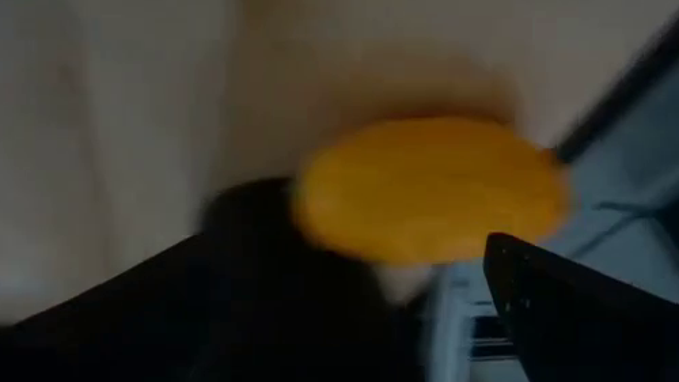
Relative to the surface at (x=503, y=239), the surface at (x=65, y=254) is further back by 11.3 cm.
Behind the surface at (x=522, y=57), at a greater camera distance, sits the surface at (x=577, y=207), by 9.5 cm.
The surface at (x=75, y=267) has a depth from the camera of 23.0 cm.
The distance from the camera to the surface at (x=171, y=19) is 12.3 cm.
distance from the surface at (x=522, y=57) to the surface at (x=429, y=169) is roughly 5.3 cm
